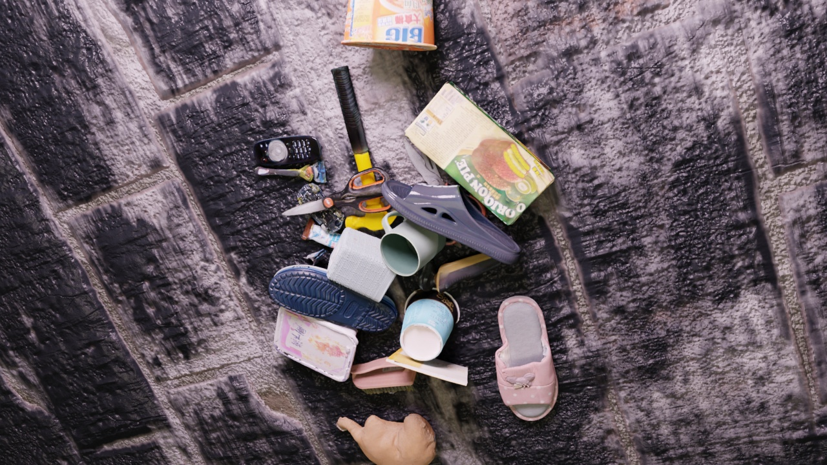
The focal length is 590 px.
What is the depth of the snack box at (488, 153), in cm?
99.6
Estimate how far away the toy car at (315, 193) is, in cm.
112.1
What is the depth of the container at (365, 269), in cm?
109.7
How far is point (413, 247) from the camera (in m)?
1.013
